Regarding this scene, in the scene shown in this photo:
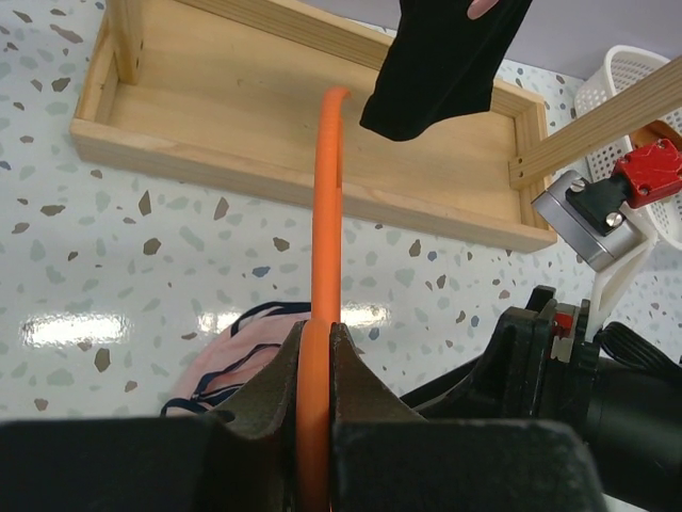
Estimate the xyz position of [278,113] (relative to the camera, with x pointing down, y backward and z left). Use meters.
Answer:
(-0.174, -0.495, 0.083)

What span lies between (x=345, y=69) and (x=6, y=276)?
441 millimetres

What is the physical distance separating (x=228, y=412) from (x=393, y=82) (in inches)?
12.21

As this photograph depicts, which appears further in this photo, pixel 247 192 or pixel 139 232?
pixel 247 192

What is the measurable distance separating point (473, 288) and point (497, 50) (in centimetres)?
30.6

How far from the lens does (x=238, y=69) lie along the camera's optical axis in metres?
0.489

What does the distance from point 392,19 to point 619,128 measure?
341mm

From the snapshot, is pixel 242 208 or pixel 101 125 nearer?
pixel 101 125

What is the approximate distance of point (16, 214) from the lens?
14.61 inches

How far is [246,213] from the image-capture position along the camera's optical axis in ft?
1.490

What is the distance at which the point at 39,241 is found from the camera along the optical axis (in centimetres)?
37.2

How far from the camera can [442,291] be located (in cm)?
52.7

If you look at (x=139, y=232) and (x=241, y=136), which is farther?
(x=241, y=136)

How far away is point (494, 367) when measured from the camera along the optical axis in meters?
0.176

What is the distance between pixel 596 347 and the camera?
0.176 m

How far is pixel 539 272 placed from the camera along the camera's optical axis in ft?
1.971

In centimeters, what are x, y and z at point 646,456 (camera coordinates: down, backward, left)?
(7.9, -16.5, -12.0)
